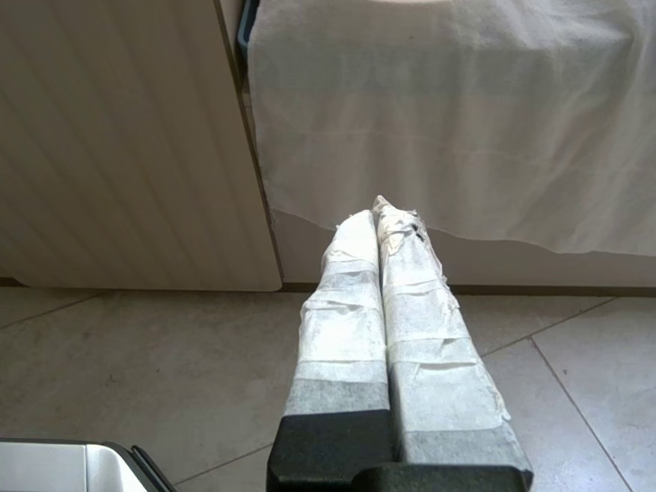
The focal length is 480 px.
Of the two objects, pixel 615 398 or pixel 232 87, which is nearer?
pixel 232 87

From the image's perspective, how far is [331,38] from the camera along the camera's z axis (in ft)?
1.274

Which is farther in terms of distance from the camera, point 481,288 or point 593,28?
point 481,288

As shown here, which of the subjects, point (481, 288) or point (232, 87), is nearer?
point (232, 87)

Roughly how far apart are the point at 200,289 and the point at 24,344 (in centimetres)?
28.9

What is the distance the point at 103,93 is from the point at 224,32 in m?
0.128

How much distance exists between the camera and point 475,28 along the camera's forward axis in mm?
378

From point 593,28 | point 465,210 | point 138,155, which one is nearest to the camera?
point 593,28

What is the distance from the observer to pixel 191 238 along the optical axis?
0.610m

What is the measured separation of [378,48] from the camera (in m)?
0.389

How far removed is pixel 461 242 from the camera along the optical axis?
612 mm

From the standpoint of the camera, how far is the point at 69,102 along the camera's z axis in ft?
1.400

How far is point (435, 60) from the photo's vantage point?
0.391m

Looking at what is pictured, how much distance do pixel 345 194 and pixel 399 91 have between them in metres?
0.139

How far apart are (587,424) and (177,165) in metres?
0.624

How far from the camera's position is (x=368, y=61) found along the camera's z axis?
15.66 inches

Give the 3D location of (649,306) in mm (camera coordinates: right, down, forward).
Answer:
(498, 94, 726)

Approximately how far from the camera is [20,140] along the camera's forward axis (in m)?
0.472

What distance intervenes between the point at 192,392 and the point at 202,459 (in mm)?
94

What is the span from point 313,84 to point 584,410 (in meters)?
0.572

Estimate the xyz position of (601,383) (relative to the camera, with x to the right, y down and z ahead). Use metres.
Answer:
(0.390, 0.197, 0.669)

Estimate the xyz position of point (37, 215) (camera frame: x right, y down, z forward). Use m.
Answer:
(-0.352, -0.036, 0.582)

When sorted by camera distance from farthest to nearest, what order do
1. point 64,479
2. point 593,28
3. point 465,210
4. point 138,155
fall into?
1. point 465,210
2. point 138,155
3. point 64,479
4. point 593,28
